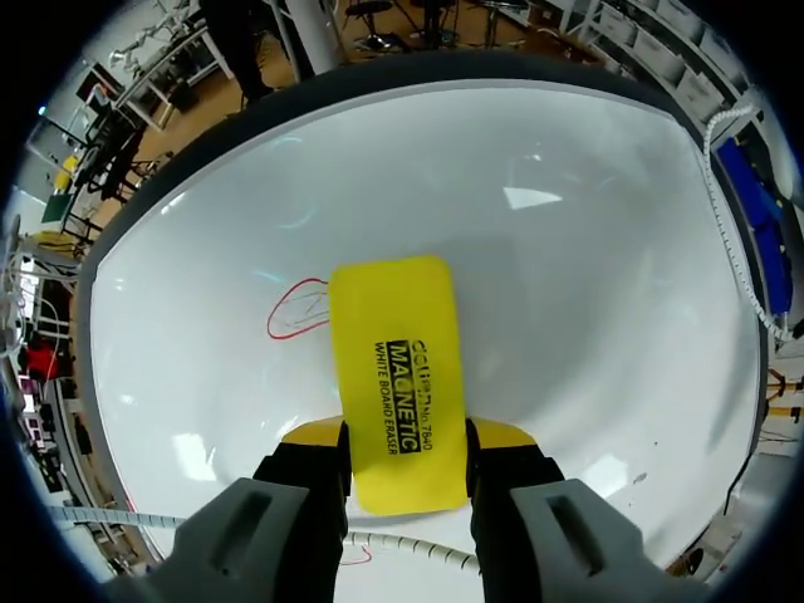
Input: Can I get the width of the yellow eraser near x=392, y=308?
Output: About 1.8 in
